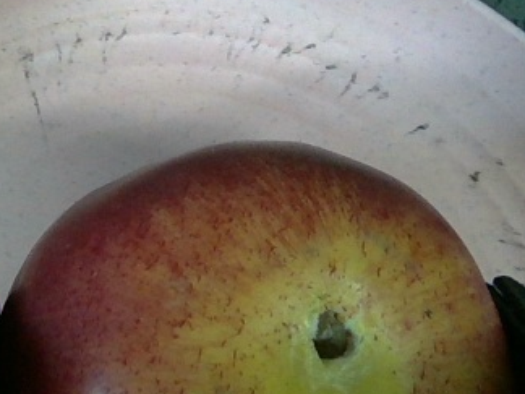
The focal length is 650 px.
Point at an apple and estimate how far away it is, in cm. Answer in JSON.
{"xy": [253, 352], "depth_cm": 7.5}
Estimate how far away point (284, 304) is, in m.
0.076
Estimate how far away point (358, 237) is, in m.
0.081
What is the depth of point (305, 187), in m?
0.085
